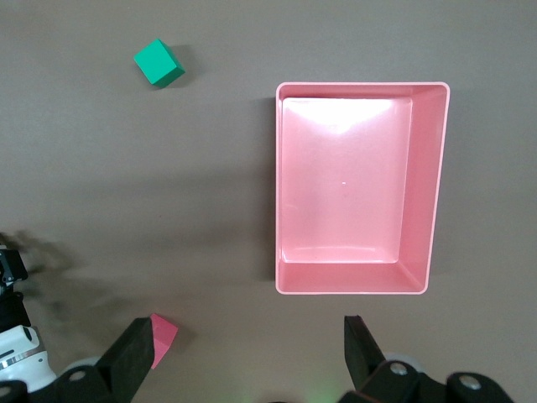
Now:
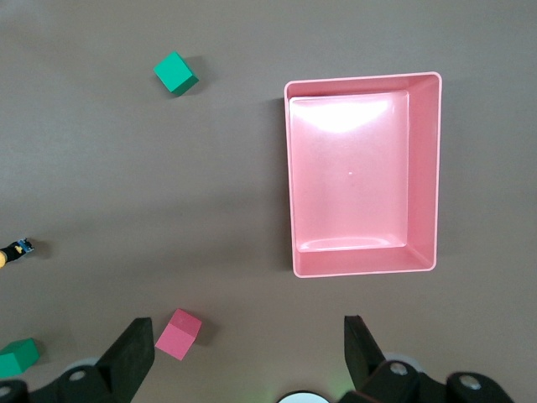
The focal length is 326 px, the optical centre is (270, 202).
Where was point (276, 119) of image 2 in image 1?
[267, 120]
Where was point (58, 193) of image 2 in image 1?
[26, 185]
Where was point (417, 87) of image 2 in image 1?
[422, 96]
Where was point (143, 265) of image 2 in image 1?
[116, 267]
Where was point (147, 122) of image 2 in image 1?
[126, 114]
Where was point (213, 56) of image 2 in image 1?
[201, 46]
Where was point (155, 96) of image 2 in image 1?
[136, 87]
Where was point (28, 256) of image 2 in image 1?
out of view
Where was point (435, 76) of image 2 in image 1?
[443, 87]
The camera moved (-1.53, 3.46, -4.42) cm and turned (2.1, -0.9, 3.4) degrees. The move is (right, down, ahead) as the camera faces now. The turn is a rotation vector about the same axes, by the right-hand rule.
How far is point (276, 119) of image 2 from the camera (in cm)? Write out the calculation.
Match in image 1: (267, 120)
Lens distortion: small
Without the rotation = (267, 120) rotated by (-2.1, 0.9, -3.4) degrees = (268, 133)
Parallax in y = 133 - 119 = 14 px
Pixels from centre = 133 - 202 = -69 px
Depth = (focal length * move down - pixels from centre * move ahead) / parallax = (326 * 3.46 - (-69) * (-4.42)) / 14 = (1127.96 - 304.98) / 14 = 822.98 / 14 = 58.8 cm
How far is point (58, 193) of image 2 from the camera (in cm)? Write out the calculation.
Match in image 1: (26, 185)
Lens distortion: small
Without the rotation = (26, 185) rotated by (-2.1, 0.9, -3.4) degrees = (34, 211)
Parallax in x = 34 - 58 = -24 px
Pixels from centre = 34 - 270 = -236 px
Depth = (focal length * move right - pixels from centre * move ahead) / parallax = (326 * (-1.53) - (-236) * (-4.42)) / (-24) = (-498.78 - 1043.12) / (-24) = -1541.9 / (-24) = 64.2 cm
